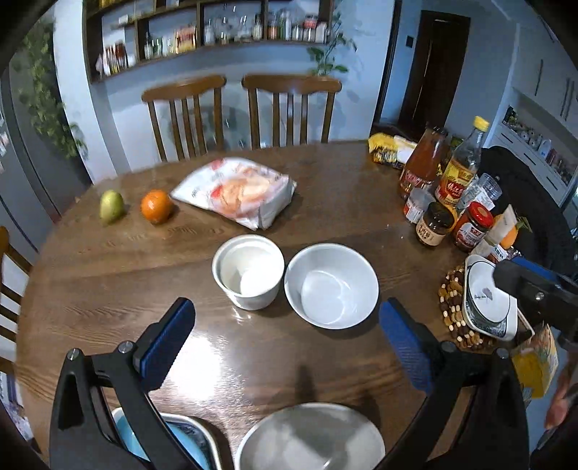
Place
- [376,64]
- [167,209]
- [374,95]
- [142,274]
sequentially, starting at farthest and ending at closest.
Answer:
[374,95], [376,64], [167,209], [142,274]

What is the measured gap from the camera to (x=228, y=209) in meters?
0.352

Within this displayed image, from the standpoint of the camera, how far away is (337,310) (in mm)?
284

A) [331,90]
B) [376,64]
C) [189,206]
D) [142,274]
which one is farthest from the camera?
[376,64]

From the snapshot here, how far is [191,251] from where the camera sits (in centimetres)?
33.7

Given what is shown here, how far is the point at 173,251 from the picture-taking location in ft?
1.100

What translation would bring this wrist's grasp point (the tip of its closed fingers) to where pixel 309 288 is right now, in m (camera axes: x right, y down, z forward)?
(0.027, 0.037, 0.171)

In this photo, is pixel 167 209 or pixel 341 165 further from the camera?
pixel 341 165

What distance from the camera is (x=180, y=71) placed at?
0.856m

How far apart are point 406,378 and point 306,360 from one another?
141mm

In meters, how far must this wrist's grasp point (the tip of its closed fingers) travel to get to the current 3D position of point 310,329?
0.166

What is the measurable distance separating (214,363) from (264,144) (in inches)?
54.14

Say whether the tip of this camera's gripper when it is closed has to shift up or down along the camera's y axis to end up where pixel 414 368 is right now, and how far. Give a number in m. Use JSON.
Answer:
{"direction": "down", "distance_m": 0.018}

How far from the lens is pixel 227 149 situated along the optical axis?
1.342 m

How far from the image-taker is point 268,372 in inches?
9.10

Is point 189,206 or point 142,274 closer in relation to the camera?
point 142,274

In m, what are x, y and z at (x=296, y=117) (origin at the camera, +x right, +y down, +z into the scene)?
(0.030, -0.618, 1.033)

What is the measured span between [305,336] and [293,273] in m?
0.083

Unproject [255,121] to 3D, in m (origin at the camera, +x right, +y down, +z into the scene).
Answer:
(-0.159, -0.522, 0.900)

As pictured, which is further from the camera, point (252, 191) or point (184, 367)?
point (252, 191)

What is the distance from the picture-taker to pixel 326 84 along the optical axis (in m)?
0.814

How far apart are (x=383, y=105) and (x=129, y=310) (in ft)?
12.054

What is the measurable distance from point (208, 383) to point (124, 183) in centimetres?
52.7

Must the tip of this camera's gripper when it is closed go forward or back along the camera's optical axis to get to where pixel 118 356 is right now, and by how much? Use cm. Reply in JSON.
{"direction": "back", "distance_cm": 7.5}

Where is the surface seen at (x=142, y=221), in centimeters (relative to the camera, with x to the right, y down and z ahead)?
(-29.9, -3.1, 37.5)

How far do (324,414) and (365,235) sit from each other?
0.295 metres

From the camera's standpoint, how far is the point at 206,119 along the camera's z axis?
1126mm
